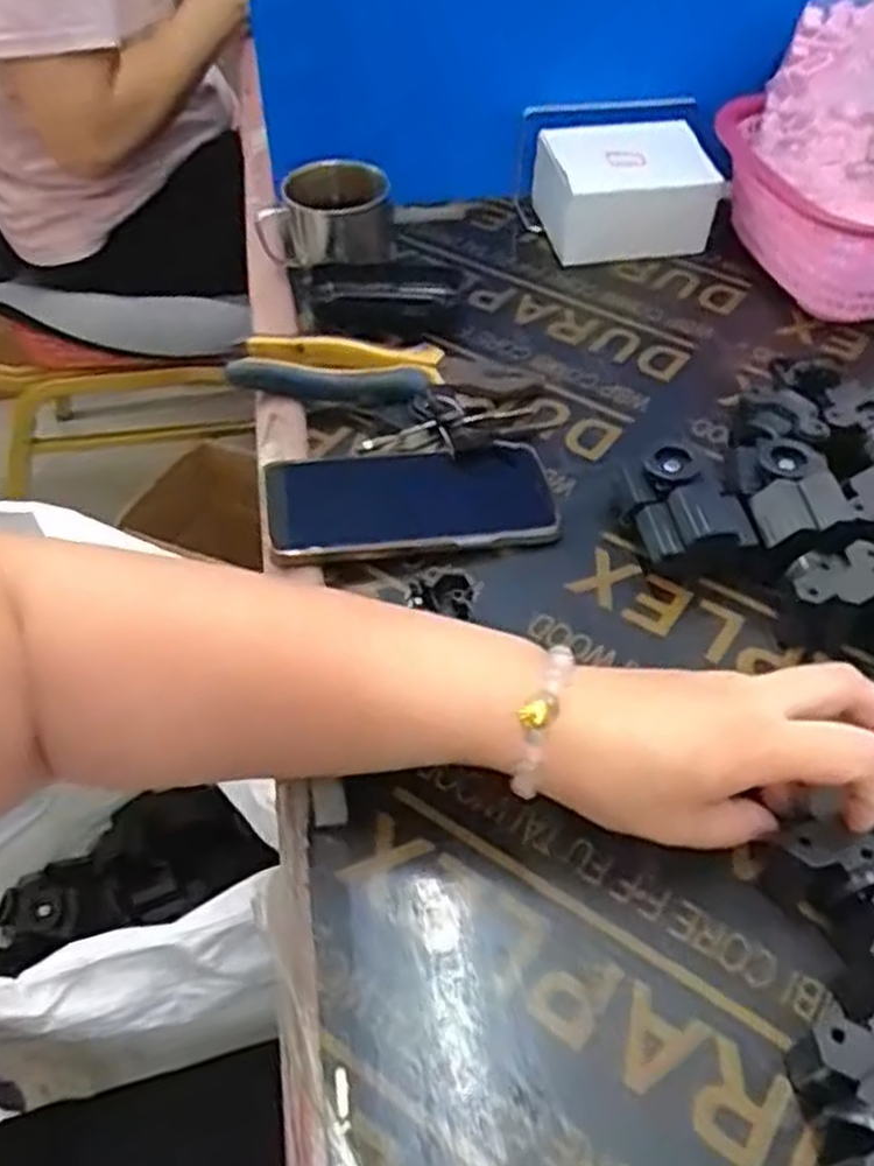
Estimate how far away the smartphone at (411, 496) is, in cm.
51.6
